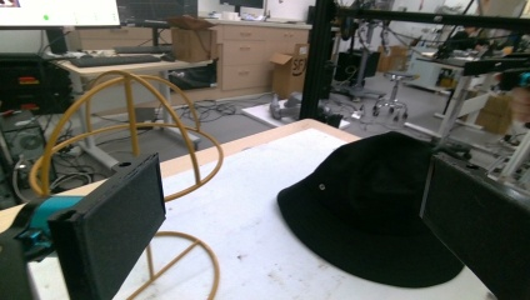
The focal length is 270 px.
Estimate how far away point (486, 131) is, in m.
2.906
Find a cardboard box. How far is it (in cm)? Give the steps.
Pixel: (194, 41)
Opposite edges: (173, 45), (214, 45)
Size in the image = 214 − 173 = 41 px
True size ≈ 24.6 cm
Depth = focal length × true size / size in the image = 270 × 24.6 / 41 = 162.0 cm
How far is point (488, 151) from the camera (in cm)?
234.2
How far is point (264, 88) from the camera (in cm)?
335.8
